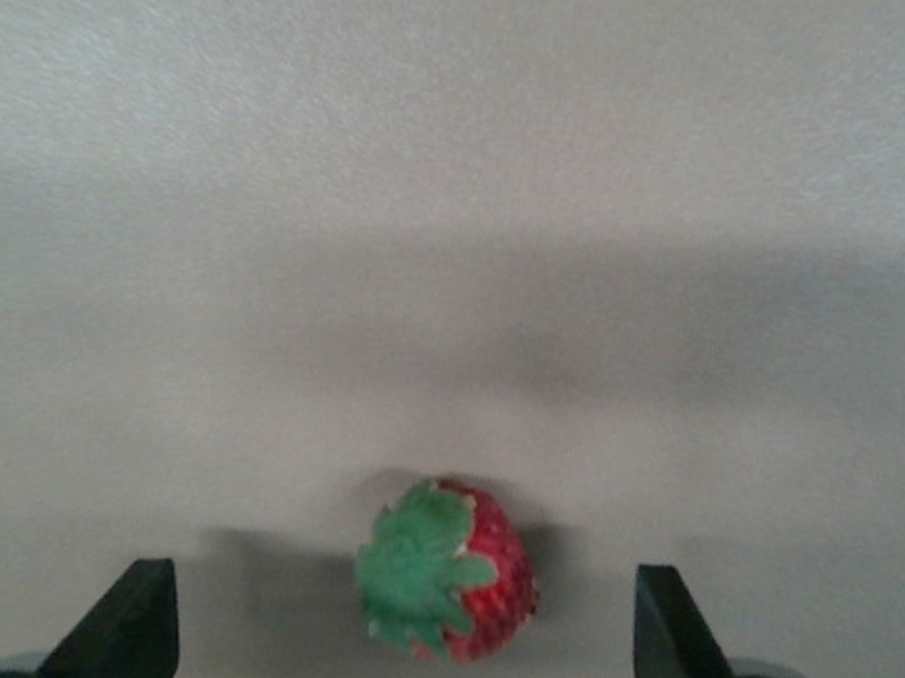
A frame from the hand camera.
How far apart are the fingertips and the small red strawberry near x=447, y=584 (millimetres)? -> 18 millimeters
